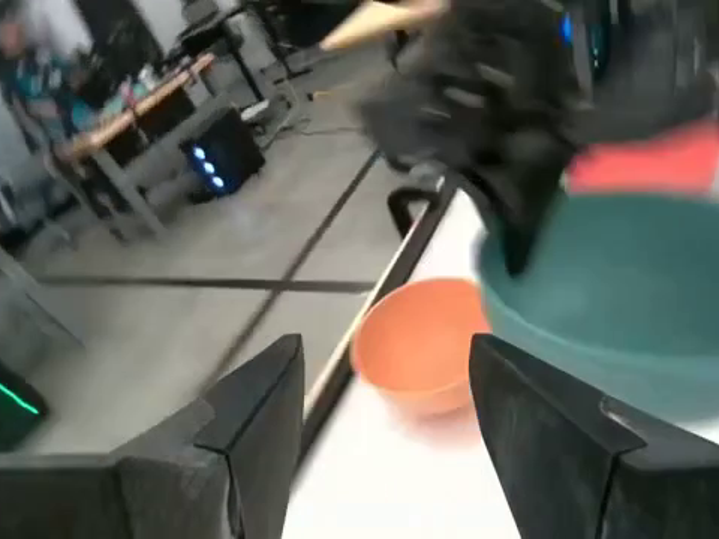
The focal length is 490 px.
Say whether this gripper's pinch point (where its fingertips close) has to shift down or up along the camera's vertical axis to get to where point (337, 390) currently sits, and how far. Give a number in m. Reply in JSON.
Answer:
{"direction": "down", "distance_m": 0.125}

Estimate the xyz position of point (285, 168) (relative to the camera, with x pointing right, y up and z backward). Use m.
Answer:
(-0.591, 0.801, -3.835)

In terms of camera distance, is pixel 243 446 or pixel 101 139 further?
pixel 101 139

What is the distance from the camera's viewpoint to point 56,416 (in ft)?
7.942

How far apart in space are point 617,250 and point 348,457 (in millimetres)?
351

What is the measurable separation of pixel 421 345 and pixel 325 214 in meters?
2.479

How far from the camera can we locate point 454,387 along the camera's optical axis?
1.415 ft

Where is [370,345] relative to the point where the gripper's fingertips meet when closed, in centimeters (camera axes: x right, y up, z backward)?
(0.5, -5.8, -39.2)

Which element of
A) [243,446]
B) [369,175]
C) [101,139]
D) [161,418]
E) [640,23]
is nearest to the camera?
[243,446]

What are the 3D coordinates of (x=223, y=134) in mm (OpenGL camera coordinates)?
(-1017, 1014, -3598)

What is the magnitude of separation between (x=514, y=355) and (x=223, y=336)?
2438 millimetres

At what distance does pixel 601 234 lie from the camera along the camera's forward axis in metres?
0.273

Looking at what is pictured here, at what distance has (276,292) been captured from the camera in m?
2.537

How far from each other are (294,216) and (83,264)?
2.031 m

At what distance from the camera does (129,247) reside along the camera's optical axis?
12.427 feet

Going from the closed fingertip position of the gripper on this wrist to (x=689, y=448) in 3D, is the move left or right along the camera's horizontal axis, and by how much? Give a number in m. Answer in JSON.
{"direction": "right", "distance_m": 0.035}

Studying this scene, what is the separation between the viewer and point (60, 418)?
2390 millimetres

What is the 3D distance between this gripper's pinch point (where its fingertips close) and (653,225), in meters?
0.220

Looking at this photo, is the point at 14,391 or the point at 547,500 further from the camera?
the point at 14,391

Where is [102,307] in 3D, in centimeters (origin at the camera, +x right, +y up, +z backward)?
(-180.0, -26.7, -331.6)

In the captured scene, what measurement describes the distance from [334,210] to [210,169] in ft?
3.988

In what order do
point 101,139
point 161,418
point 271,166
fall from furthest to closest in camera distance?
point 271,166
point 101,139
point 161,418

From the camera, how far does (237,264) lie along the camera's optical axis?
2874mm

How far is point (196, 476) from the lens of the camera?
50 mm

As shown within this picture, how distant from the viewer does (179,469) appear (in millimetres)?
46

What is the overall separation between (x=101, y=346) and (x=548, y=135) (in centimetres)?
312.6

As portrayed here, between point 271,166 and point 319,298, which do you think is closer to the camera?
point 319,298
